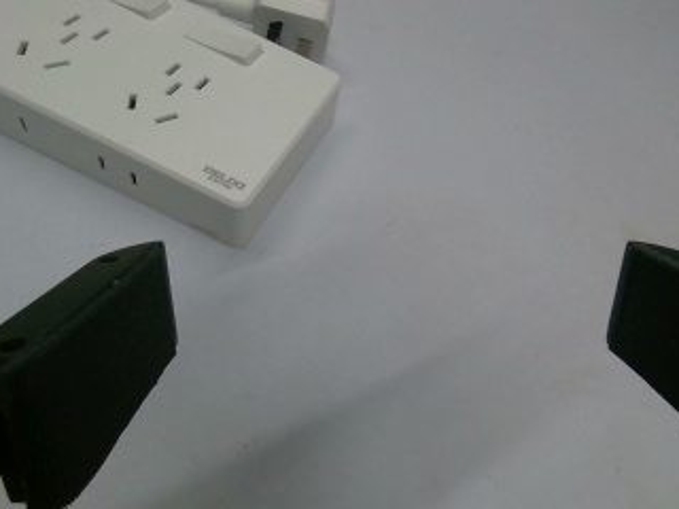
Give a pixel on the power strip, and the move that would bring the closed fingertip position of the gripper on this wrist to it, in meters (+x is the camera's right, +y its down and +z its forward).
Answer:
(126, 96), offset (-0.090, -0.058, 0.055)

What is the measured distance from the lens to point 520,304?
183 millimetres

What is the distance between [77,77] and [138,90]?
2.1cm

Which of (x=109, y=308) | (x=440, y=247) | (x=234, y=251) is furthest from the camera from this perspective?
(x=440, y=247)

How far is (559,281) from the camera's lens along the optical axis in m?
0.193

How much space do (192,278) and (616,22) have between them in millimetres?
369

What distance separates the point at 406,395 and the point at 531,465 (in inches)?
1.87

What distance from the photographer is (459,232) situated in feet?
0.643

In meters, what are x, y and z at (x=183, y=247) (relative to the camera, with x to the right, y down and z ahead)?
(-0.055, -0.003, 0.166)

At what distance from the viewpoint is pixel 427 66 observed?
253 mm

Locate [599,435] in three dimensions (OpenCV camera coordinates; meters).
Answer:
(0.093, 0.065, 0.160)

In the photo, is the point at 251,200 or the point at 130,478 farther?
the point at 251,200

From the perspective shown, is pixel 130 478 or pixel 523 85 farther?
pixel 523 85

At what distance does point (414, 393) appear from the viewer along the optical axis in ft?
0.508

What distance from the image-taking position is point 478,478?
0.144 meters

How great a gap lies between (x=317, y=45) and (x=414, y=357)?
0.492 ft

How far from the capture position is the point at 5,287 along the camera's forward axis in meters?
0.146

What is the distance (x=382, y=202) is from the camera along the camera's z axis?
0.196m
